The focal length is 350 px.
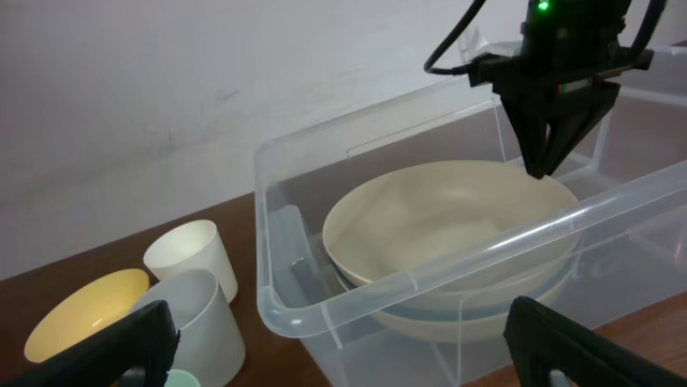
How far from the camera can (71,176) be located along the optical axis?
21.70 inches

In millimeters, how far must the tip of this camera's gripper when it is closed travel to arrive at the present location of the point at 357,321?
86

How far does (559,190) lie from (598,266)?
8.6 cm

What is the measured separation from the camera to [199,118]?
1.818ft

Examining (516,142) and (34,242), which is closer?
(516,142)

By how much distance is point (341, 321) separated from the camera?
155 millimetres

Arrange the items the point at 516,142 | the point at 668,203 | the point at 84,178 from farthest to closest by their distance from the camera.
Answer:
the point at 84,178 > the point at 516,142 > the point at 668,203

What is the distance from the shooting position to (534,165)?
0.296 metres

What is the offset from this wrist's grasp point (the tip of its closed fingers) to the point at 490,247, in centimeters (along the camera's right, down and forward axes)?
(6.9, -0.9, 6.7)

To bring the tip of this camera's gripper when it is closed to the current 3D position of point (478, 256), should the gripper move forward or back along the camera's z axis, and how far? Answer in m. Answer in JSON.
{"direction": "forward", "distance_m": 0.067}

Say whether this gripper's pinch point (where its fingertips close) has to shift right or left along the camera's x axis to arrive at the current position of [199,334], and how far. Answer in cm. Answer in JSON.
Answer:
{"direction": "left", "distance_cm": 10.6}

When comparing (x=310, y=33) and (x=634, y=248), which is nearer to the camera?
(x=634, y=248)

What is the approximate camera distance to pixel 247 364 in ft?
1.009

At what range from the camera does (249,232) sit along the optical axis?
0.505 metres

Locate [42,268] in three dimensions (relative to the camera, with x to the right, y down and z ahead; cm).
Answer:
(-52.1, 12.7, 59.3)

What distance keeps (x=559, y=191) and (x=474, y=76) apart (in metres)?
0.129

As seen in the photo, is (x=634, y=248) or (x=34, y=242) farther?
(x=34, y=242)

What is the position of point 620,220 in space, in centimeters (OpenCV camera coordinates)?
(15.9, 1.5, 19.9)

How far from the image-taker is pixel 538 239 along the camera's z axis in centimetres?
16.4

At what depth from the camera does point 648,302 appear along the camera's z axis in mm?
256

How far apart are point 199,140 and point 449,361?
501mm

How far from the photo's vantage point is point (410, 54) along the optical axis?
58.4cm

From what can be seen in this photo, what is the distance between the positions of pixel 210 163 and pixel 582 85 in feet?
1.717

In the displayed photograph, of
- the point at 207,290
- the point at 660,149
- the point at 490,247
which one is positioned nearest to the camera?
the point at 490,247

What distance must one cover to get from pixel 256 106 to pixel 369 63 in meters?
0.200

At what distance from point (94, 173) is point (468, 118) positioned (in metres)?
0.572

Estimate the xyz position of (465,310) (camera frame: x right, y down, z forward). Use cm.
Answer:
(6.7, 6.5, 19.4)
